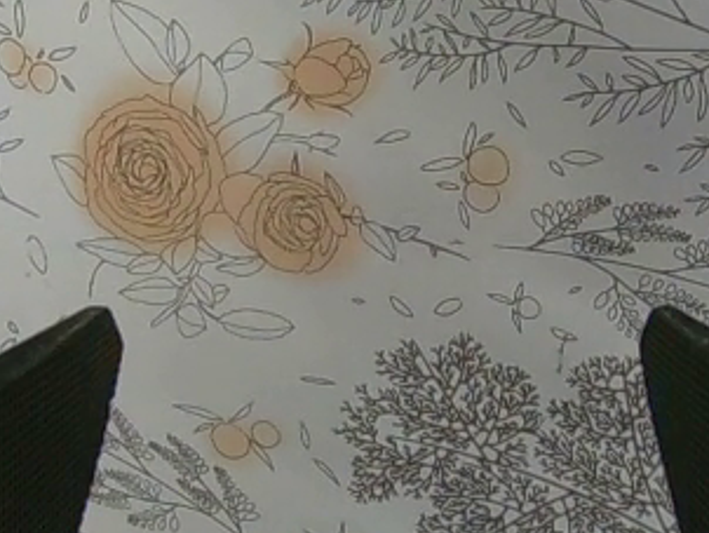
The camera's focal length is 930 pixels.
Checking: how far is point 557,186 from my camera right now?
I'd estimate 21.8 cm.
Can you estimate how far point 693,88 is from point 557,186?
approx 3.8 cm
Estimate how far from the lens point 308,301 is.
About 24.3 cm.
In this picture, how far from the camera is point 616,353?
It's about 22.7 cm away.
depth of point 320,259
About 23.9 cm.
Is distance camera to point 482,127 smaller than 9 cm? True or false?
False
